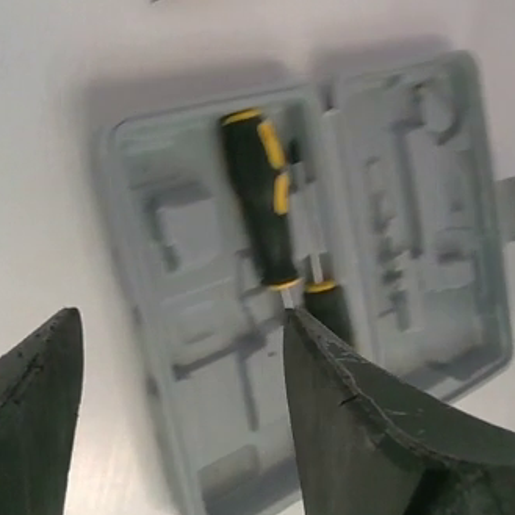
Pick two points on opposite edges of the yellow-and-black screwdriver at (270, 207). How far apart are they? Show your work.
Real size ≈ 2.2 cm
Endpoints: (242, 213), (288, 204)
Apparent size = sqrt((288 - 242)^2 + (213 - 204)^2) = 47 px
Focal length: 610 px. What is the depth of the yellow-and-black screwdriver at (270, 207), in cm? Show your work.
Distance = focal length * real size / apparent size = 610 * 2.2 / 47 = 28.6 cm
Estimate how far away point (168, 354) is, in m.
0.28
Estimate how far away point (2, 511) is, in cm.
8.7
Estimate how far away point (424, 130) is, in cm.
35.1
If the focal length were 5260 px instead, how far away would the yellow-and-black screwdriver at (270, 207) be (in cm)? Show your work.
Distance = focal length * real size / apparent size = 5260 * 2.2 / 47 = 246.2 cm
